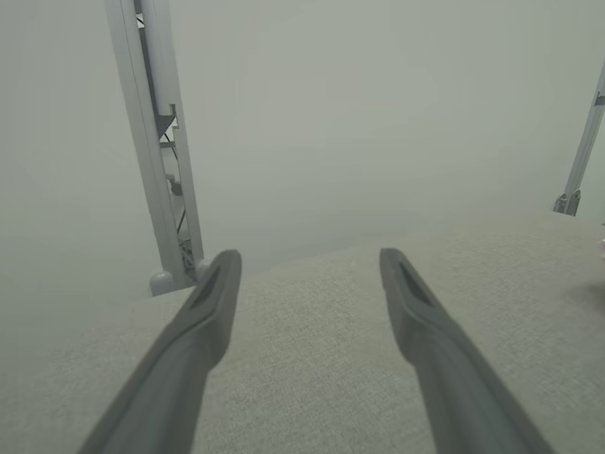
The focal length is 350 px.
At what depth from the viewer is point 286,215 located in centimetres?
65.8

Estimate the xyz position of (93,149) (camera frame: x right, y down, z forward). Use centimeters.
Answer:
(-28.8, -10.7, 48.8)

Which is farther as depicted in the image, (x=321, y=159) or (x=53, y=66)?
(x=321, y=159)

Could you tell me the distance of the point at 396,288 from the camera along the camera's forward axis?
0.089 metres

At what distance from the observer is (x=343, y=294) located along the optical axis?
31.0 centimetres

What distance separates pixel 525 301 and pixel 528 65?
0.669 m

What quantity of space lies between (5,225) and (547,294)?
2.141ft

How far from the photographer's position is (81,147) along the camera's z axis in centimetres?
48.1

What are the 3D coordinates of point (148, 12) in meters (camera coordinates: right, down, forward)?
(-0.202, -0.282, 0.462)

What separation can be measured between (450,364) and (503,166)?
89.4cm

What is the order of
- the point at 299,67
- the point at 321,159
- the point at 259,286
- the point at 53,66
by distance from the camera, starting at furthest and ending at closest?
the point at 321,159
the point at 299,67
the point at 53,66
the point at 259,286

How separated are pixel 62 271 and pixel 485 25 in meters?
0.852

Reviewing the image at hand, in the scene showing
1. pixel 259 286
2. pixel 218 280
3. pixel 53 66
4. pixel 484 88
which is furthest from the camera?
pixel 484 88

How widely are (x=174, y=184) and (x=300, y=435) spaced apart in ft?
1.535

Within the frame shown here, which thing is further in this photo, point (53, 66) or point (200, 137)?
point (200, 137)

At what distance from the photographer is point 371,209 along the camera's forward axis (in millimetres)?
724

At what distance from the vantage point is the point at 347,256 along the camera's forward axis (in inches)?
15.32

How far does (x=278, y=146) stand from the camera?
0.599m

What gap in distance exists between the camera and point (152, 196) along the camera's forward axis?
549mm

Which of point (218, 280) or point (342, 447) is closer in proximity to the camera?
point (218, 280)

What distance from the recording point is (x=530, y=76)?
73.8 cm

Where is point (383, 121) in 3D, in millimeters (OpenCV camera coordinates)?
(151, -197, 652)

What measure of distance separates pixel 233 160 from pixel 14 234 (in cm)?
32.5
